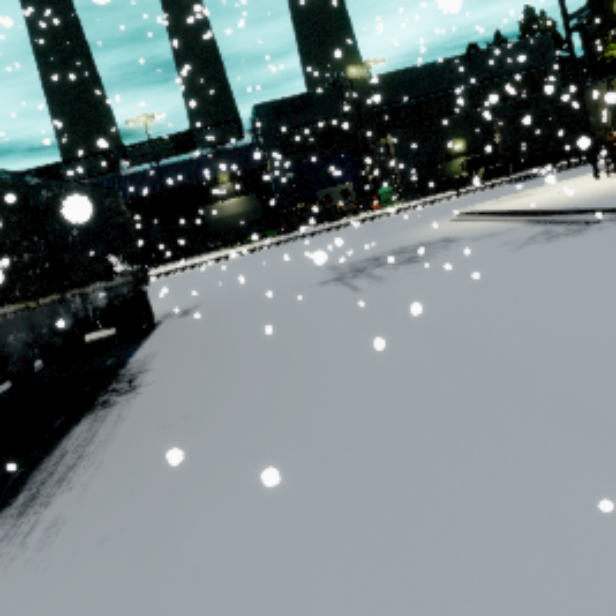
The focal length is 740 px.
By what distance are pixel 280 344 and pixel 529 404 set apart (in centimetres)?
706

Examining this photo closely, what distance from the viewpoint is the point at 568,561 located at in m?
4.22

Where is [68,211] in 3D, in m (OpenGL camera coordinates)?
(-1.42, 0.58, -4.52)

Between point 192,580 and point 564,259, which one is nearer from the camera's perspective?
point 192,580

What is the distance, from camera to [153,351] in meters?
16.8

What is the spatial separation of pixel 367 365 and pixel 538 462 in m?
4.66

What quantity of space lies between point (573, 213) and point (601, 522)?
17.2 metres

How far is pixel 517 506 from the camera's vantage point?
16.6ft

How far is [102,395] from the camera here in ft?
43.7

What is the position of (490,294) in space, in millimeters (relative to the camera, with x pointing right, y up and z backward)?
(3249, 235, -12851)

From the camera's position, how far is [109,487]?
26.4 ft

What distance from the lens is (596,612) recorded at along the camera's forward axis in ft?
12.2

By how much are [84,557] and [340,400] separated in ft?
11.6

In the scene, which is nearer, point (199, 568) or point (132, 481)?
point (199, 568)

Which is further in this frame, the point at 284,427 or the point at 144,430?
the point at 144,430

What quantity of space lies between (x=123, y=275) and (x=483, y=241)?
387 inches

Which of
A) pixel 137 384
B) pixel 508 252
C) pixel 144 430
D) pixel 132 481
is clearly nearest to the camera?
pixel 132 481

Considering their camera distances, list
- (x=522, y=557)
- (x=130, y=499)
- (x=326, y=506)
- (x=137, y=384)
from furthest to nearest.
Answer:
(x=137, y=384) → (x=130, y=499) → (x=326, y=506) → (x=522, y=557)

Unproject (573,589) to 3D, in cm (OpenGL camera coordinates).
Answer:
(147, -155, -397)

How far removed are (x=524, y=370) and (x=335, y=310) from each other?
7.84m

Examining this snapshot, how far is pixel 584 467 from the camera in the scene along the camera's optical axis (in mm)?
5350

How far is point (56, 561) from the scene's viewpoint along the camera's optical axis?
648cm

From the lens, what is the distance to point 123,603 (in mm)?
5343
